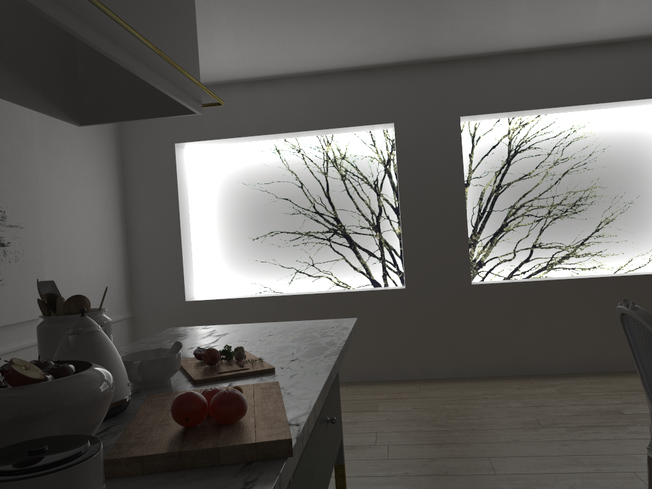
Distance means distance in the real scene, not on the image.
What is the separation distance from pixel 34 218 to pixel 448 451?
105 inches

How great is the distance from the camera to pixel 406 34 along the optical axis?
3.63 meters

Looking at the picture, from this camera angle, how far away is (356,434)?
123 inches

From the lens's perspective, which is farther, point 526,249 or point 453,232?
point 526,249

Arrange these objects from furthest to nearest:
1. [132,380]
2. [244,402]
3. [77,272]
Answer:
[77,272], [132,380], [244,402]

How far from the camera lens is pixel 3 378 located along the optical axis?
91 cm

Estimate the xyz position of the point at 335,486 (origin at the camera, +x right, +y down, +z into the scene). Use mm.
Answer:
(40, 1059, 2468)

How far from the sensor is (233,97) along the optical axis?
14.6ft

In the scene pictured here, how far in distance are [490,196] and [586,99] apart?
995 millimetres

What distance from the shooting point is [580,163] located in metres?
4.51

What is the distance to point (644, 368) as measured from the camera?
175 cm

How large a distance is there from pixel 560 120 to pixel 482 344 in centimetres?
191

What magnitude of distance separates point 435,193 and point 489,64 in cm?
104

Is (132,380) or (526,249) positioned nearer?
(132,380)

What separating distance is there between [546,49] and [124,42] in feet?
12.1

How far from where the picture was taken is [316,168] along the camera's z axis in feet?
15.7

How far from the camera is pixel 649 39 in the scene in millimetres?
4054

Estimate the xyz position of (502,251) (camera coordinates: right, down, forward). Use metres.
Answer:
(1.44, 0.05, 4.59)

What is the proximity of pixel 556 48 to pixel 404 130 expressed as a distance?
1.24 m

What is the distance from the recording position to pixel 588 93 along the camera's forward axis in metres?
4.11

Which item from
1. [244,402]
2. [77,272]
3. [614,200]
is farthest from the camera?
[614,200]

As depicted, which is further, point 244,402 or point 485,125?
point 485,125

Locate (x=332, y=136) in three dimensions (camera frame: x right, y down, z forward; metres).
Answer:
(0.05, -0.91, 4.75)
